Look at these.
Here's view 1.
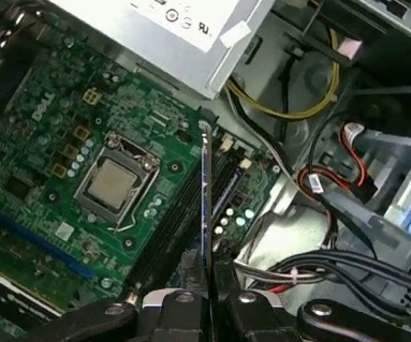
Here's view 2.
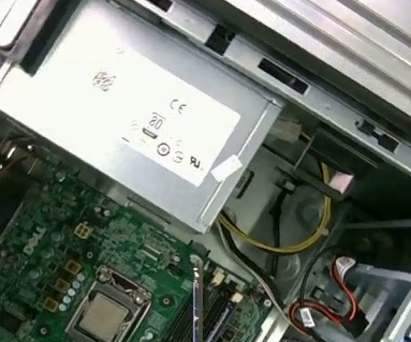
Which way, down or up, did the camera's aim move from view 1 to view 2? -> Up
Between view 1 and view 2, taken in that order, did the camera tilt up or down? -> Up
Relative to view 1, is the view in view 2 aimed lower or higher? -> Higher
